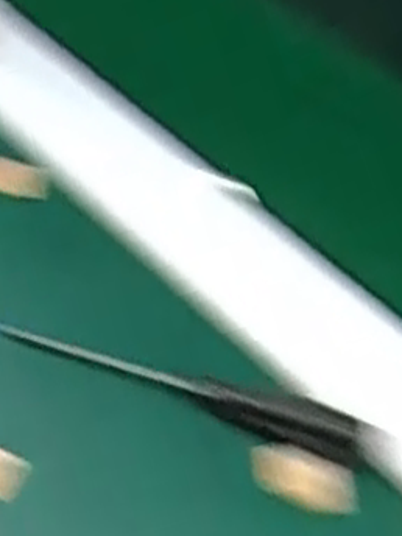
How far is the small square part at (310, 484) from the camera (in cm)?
36.9
